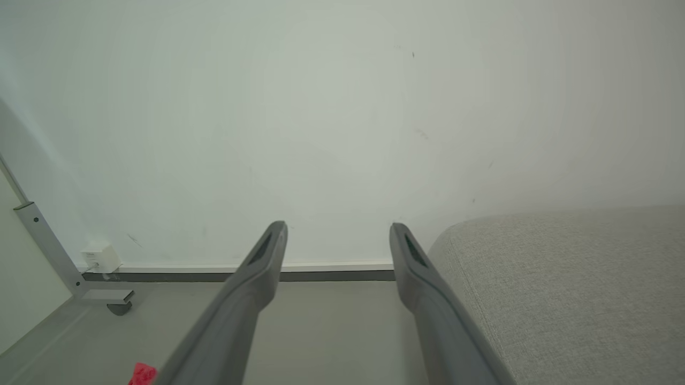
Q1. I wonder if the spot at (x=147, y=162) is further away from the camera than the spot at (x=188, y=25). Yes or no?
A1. yes

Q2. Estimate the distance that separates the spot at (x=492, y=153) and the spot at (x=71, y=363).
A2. about 46.6 inches

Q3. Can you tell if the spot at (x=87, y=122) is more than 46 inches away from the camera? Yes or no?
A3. no

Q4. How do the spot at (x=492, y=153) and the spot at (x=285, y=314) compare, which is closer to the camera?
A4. the spot at (x=492, y=153)

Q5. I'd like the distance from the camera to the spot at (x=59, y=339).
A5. about 28.1 inches

